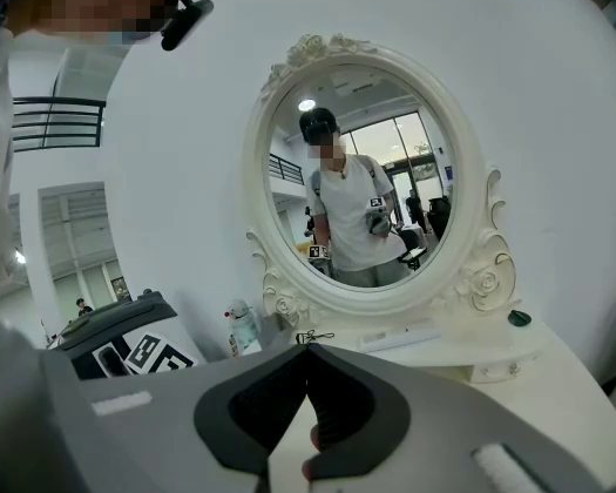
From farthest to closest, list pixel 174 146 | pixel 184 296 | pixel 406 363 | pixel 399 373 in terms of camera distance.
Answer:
1. pixel 184 296
2. pixel 174 146
3. pixel 406 363
4. pixel 399 373

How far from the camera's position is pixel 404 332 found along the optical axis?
1.096 ft

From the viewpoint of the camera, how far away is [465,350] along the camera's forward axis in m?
0.241

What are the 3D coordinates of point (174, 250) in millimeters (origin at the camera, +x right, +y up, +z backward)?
(-598, -10, -688)

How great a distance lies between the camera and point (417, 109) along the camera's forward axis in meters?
0.312

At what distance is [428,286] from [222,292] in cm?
64.8

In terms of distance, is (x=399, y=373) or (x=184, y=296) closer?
(x=399, y=373)

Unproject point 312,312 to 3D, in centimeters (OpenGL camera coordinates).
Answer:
(1.3, -18.4, -47.1)

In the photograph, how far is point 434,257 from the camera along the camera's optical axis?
346 millimetres

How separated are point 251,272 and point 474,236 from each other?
574 millimetres

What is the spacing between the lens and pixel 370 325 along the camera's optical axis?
0.404 metres

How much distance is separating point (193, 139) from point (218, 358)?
99.9 cm

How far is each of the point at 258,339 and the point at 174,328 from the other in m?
0.393

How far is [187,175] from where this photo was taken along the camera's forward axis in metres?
0.561

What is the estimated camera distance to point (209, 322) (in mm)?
703

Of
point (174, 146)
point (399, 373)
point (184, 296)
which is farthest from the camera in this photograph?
point (184, 296)

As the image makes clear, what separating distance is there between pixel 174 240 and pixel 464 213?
97.2 centimetres

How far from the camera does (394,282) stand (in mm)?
395

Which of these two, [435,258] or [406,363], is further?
[435,258]

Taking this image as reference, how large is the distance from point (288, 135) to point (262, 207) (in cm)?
20.4

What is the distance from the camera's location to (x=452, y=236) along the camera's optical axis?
1.030 ft

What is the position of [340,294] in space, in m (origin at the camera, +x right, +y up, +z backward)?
(0.082, -0.117, -0.425)

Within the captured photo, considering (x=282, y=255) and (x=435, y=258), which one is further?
(x=282, y=255)
